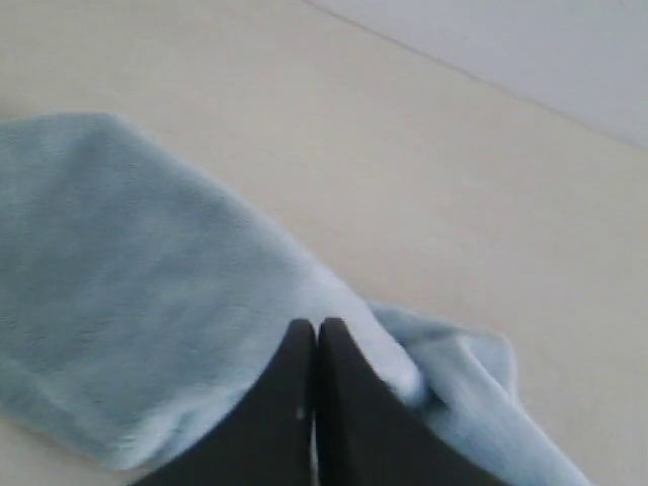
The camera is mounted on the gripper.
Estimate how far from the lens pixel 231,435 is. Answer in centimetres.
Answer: 7.0
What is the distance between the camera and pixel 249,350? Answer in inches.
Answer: 8.9
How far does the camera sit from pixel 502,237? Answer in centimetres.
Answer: 39.5
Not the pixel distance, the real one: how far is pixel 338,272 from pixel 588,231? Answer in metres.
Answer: 0.230
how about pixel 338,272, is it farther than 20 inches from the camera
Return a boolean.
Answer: false
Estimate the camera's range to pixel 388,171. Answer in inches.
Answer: 15.6
